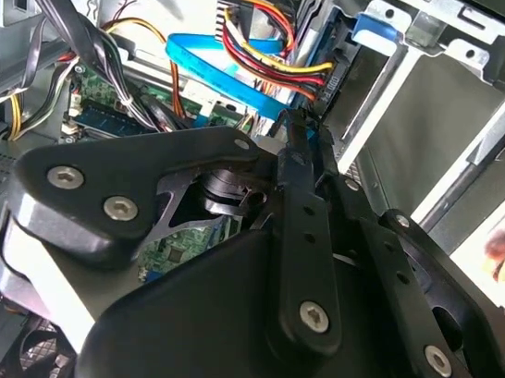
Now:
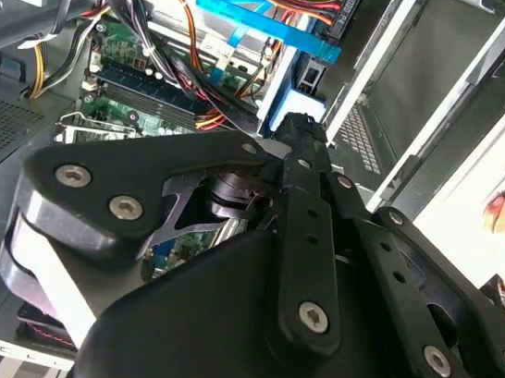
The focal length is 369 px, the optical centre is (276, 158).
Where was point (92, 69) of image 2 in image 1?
[71, 113]
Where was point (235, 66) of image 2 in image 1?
[223, 104]
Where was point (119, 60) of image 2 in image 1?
[101, 101]
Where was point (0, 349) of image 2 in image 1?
out of view
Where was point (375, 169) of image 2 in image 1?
hidden
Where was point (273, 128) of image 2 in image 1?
hidden
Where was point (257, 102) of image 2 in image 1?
hidden
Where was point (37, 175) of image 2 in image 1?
on the gripper
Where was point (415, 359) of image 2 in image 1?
on the gripper
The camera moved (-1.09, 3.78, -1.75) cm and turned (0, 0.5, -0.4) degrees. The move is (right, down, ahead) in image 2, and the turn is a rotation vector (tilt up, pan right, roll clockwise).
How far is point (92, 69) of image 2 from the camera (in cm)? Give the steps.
Same point in image 1: (71, 113)
Lens distortion: small
Corrected for the turn = (71, 113) rotated by (0, -0.5, 0.4) degrees = (67, 111)
Parallax in y = 111 - 69 = 42 px
Pixels from centre = 111 - 158 = -47 px
Depth = (focal length * move down - pixels from centre * move ahead) / parallax = (369 * 3.78 - (-47) * (-1.75)) / 42 = (1394.82 - 82.25) / 42 = 1312.57 / 42 = 31.3 cm
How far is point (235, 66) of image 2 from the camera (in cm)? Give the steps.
Same point in image 1: (223, 104)
Lens distortion: small
Corrected for the turn = (223, 104) rotated by (0, -0.5, 0.4) degrees = (220, 104)
Parallax in y = 104 - 66 = 38 px
Pixels from centre = 104 - 158 = -54 px
Depth = (focal length * move down - pixels from centre * move ahead) / parallax = (369 * 3.78 - (-54) * (-1.75)) / 38 = (1394.82 - 94.5) / 38 = 1300.32 / 38 = 34.2 cm
